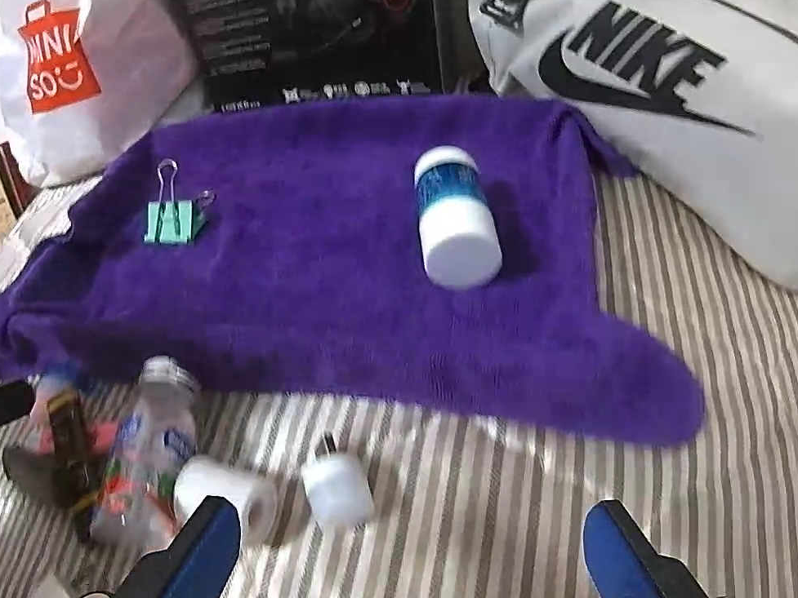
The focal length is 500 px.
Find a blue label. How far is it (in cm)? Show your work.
Pixel: (445, 181)
Edge pixels: (415, 192), (478, 180)
Apparent span = √((478 - 415)² + (192 - 180)²) = 64 px
True span ≈ 3.2 cm
Distance = focal length × true span / apparent span = 500 × 3.2 / 64 = 25.0 cm
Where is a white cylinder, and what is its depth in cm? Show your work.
Pixel: (459, 232)
Edge pixels: (419, 224), (489, 210)
Apparent span = √((489 - 419)² + (224 - 210)²) = 71 px
True span ≈ 3.3 cm
Distance = focal length × true span / apparent span = 500 × 3.3 / 71 = 23.2 cm
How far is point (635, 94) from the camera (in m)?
0.22
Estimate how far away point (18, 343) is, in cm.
23.8
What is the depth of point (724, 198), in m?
0.21
